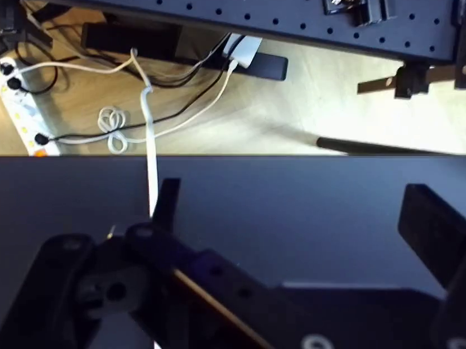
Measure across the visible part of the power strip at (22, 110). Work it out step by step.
True size ≈ 8.0 cm
Opposite edges: (10, 116), (36, 104)
Apparent size = √((36 - 10)² + (116 - 104)²) = 29 px
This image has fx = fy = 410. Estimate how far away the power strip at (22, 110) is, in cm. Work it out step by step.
Depth = focal length · true size / apparent size = 410 · 8.0 / 29 = 113.1 cm
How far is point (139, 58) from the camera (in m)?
1.278
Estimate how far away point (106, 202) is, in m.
0.485
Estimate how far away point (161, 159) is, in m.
0.488
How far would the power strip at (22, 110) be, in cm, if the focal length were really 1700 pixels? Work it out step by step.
Depth = focal length · true size / apparent size = 1700 · 8.0 / 29 = 469.0 cm
